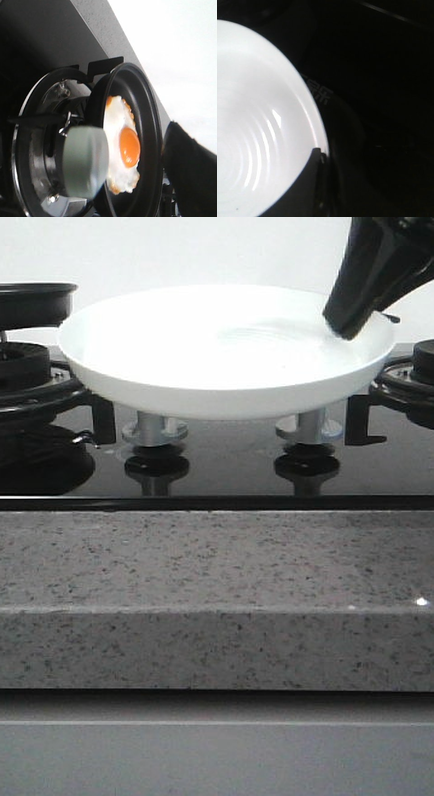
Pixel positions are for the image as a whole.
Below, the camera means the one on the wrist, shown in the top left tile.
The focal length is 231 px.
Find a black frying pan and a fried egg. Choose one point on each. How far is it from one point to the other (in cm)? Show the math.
Black frying pan: at (151, 132), depth ≈ 31.0 cm
Fried egg: at (123, 142), depth ≈ 23.7 cm
Difference across the image ≈ 4.7 cm
Depth difference = 31.0 - 23.7 = 7.3 cm
Straight-line distance = √(difference across the image² + depth difference²) = √(4.7² + 7.3²) = 8.7 cm
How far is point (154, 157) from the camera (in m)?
0.303
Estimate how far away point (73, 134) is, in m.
0.104
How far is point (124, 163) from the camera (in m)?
0.238
